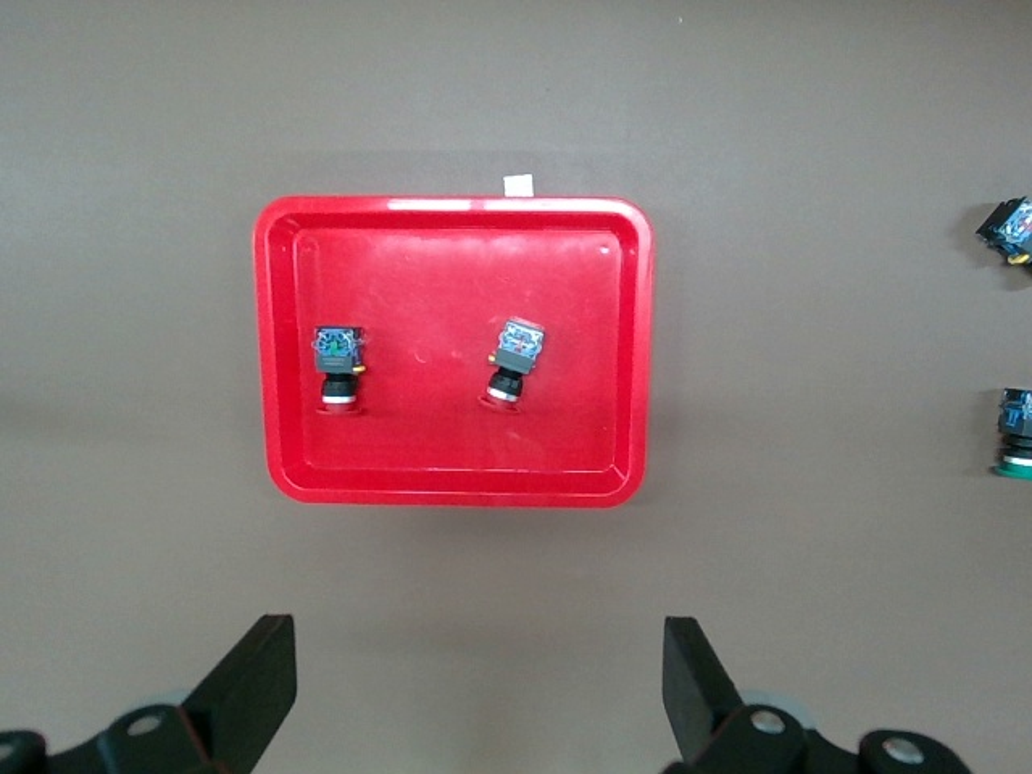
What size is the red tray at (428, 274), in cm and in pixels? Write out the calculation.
True span ≈ 32.7 cm
Opposite edges: (262, 350), (649, 353)
Span in the image = √((649 − 262)² + (353 − 350)²) = 387 px
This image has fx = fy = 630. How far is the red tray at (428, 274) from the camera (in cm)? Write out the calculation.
Depth = focal length × true span / span in the image = 630 × 32.7 / 387 = 53.2 cm
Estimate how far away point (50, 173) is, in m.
0.533
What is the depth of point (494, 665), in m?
0.605
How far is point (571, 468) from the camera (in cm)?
57.0
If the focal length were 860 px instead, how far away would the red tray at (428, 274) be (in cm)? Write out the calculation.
Depth = focal length × true span / span in the image = 860 × 32.7 / 387 = 72.7 cm
